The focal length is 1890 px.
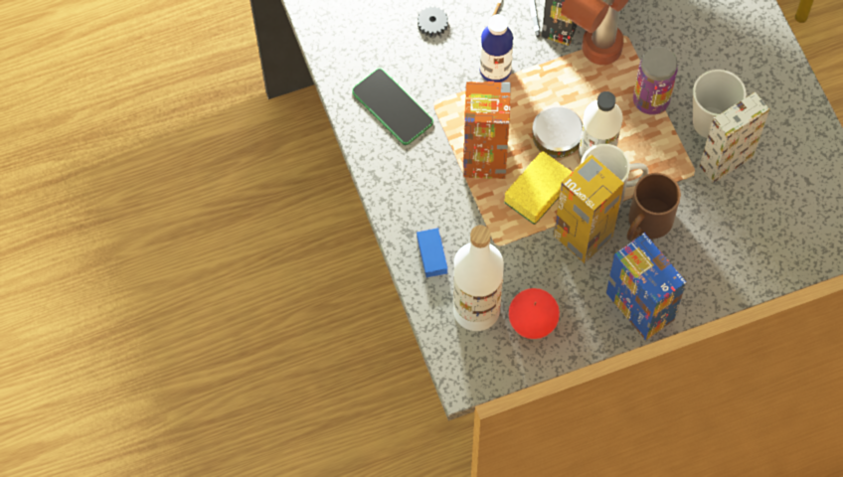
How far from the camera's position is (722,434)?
123.86 inches

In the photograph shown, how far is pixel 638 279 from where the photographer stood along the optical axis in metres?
2.92

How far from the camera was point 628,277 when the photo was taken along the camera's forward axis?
293.9 cm

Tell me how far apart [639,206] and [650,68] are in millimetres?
235

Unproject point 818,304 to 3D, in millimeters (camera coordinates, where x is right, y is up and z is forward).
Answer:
(562, -94, 2677)

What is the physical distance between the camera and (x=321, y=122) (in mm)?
4136

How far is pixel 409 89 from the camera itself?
323.4 cm

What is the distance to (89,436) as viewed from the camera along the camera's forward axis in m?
3.85

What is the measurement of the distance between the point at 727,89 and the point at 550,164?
0.32 metres

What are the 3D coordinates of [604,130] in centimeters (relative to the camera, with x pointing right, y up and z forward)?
(29.4, 17.3, 303.7)

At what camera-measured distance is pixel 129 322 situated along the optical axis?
12.962 feet

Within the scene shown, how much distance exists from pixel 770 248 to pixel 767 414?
0.28m

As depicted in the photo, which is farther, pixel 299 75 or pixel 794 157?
pixel 299 75

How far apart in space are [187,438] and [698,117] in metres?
1.32

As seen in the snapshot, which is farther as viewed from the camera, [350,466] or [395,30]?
[350,466]

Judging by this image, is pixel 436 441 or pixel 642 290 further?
pixel 436 441

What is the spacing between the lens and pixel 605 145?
3061mm
